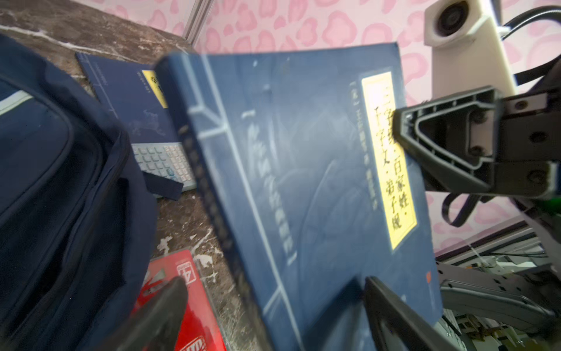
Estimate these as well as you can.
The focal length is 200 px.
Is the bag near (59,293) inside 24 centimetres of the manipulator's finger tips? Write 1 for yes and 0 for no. 1
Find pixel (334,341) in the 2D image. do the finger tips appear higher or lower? In the 2D image, the finger tips appear higher than pixel (334,341).
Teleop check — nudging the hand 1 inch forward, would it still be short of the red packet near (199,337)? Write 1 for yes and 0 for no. 1
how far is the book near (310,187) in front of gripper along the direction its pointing About 0.3 inches, forward only.
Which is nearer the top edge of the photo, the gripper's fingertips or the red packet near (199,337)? The gripper's fingertips are nearer the top of the photo than the red packet near (199,337).
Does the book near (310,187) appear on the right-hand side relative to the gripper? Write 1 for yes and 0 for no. 1
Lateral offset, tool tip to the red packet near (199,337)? 2.9 inches to the left to line up with the red packet near (199,337).
